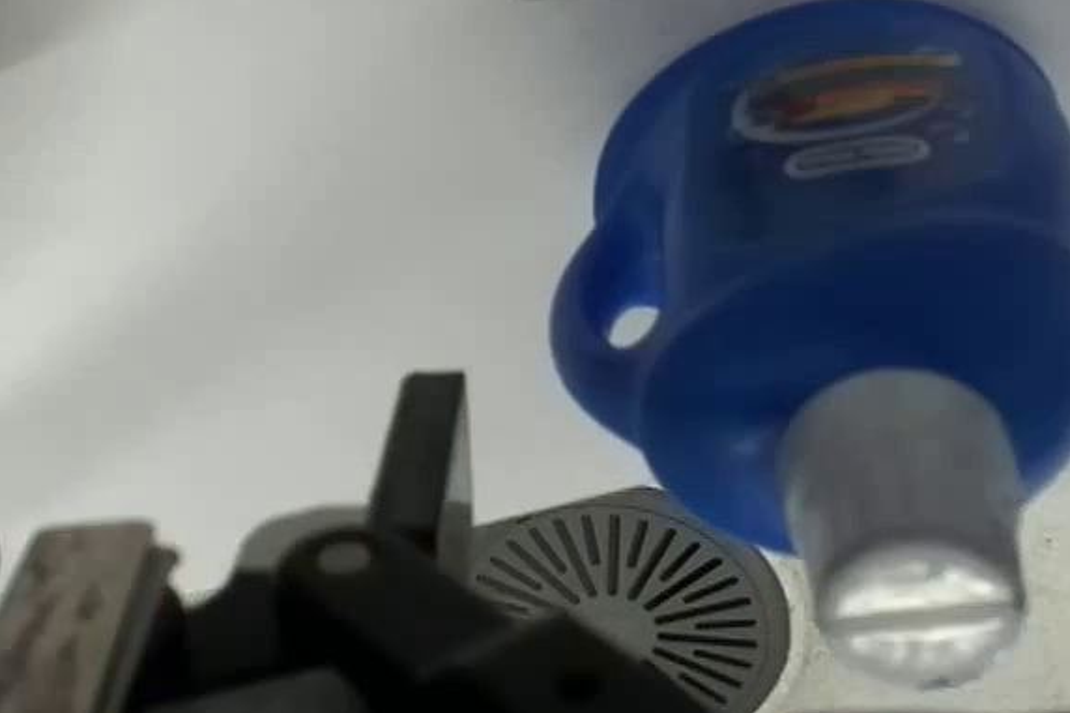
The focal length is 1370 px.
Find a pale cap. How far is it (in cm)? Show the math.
Location: (910, 528)
Opposite edges: (866, 372), (953, 686)
Size in pixels = sqrt((953 - 866)^2 + (686 - 372)^2) = 326 px
Physical size: about 3.1 cm
Distance = focal length * physical size / size in pixels = 1370 * 3.1 / 326 = 13.0 cm
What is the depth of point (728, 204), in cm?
16.7
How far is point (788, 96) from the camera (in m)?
0.187
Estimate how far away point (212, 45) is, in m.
0.240
